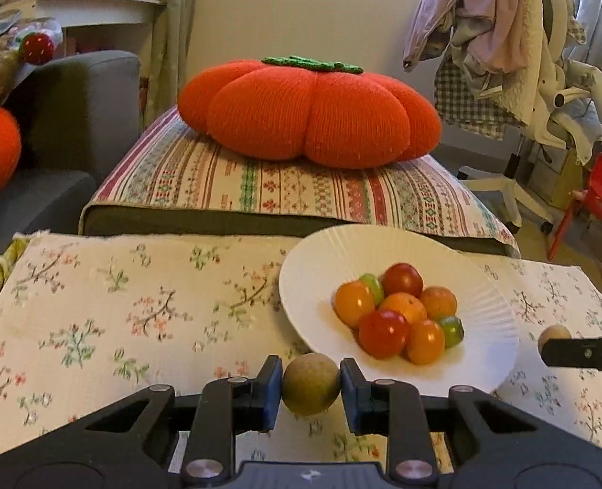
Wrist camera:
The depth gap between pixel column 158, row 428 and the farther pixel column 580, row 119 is 936 millimeters.
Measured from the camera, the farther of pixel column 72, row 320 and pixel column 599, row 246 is pixel column 599, row 246.
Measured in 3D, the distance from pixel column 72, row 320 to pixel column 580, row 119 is 1590 millimeters.
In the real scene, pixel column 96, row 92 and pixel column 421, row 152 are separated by 457 millimeters, point to point.
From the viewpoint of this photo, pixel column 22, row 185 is 366 millimeters away.
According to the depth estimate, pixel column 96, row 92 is 413 millimeters from the camera.
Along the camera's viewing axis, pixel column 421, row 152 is 440 millimeters out.
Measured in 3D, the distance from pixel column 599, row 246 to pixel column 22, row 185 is 1999 millimeters.
